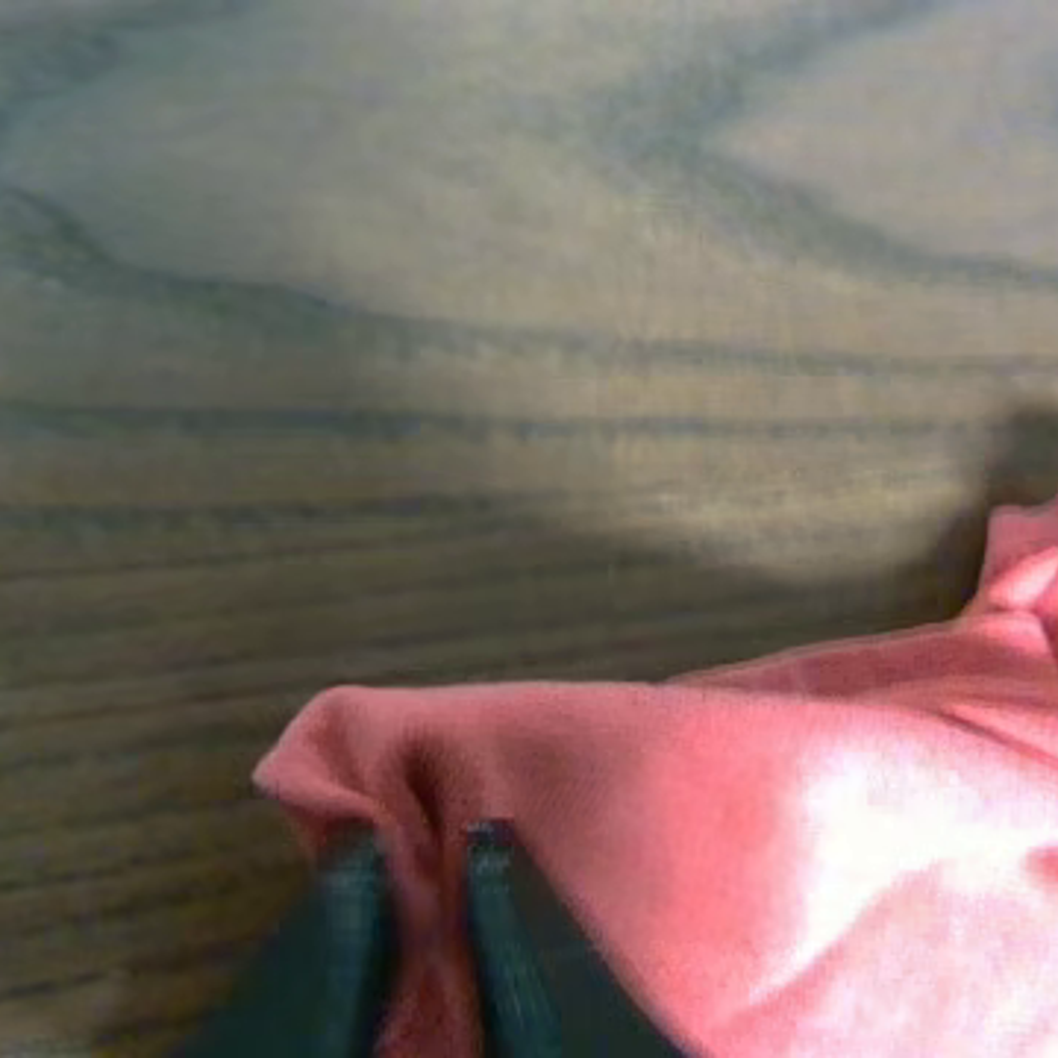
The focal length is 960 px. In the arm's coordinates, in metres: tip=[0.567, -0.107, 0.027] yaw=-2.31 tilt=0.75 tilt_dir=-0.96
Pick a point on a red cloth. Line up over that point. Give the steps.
Red cloth: pixel (971, 836)
Spot straight below the gripper: (371, 851)
Error right in the image ~ 0.074 m
Error up in the image ~ 0.003 m
Image right, in the arm's axes = (cos(yaw), sin(yaw)) = (cos(-2.31), sin(-2.31)) = (-0.674, -0.739)
Image up, in the arm's axes = (-sin(yaw), cos(yaw)) = (0.739, -0.674)
Move = error right * image right + error up * image up = 0.074 * (-0.674, -0.739) + 0.003 * (0.739, -0.674) = (-0.048, -0.057) m
Target = tip + move = (0.567, -0.107) + (-0.048, -0.057) = (0.519, -0.164) m
Distance to move = sqrt((-0.048)**2 + (-0.057)**2) = 0.075 m
Lined up before moving (within 0.02 m)? 0.075 >= 0.02, so no
